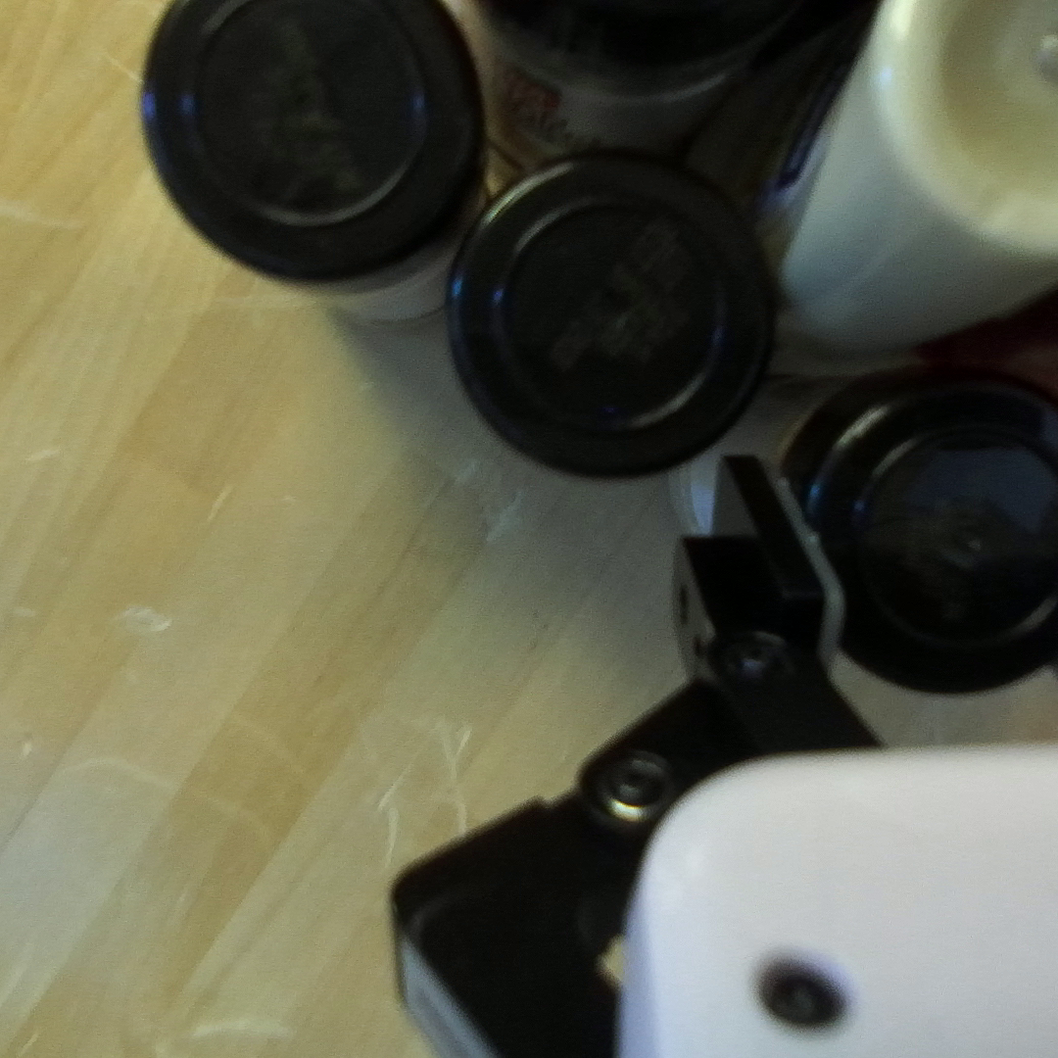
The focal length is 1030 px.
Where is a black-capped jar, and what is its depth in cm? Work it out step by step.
Location: (310, 93)
Edges: (155, 160), (480, 160)
Size in pixels = 480 - 155 = 325 px
Physical size: about 4.3 cm
Depth = focal length * physical size / size in pixels = 1030 * 4.3 / 325 = 13.6 cm
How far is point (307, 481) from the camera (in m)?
0.246
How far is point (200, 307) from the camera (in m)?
0.240
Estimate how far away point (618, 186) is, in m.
0.133
